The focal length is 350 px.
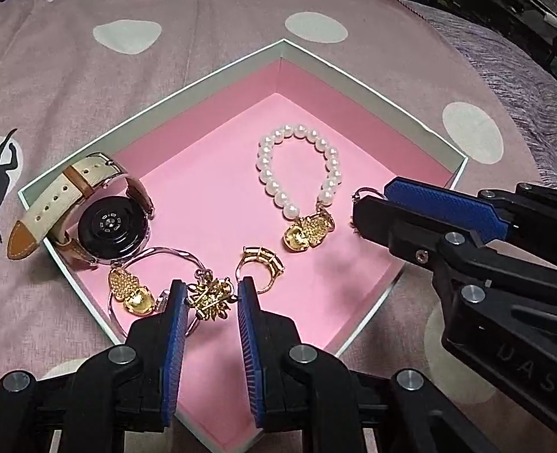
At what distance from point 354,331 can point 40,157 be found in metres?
0.211

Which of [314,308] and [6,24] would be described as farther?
[6,24]

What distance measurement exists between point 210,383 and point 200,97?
15.8 centimetres

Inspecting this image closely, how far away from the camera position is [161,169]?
20.6 cm

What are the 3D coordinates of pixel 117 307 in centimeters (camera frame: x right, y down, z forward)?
(-7.9, 4.2, 15.9)

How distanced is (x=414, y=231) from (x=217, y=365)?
107mm

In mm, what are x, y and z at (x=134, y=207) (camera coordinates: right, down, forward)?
(-79, -10, 182)

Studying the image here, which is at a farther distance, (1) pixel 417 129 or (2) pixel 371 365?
(1) pixel 417 129

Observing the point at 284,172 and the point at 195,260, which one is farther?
the point at 284,172

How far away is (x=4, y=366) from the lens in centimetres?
12.3

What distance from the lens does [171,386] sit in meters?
0.076

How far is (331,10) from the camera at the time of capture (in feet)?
1.176

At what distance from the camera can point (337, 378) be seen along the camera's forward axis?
75 millimetres

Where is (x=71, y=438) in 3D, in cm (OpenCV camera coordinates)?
(-3.6, 4.1, 4.8)

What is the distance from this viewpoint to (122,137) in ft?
0.540

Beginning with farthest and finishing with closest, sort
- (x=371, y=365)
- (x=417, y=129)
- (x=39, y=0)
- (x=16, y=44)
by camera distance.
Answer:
(x=39, y=0) > (x=16, y=44) > (x=417, y=129) > (x=371, y=365)

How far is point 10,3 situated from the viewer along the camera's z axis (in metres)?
0.277

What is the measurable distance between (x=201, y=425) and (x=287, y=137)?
0.186 metres

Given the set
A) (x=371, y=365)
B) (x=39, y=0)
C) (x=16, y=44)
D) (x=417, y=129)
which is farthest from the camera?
(x=39, y=0)

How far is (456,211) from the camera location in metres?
0.134

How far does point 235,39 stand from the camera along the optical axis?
293mm

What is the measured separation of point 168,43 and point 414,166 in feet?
0.765

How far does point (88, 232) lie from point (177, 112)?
0.085 metres
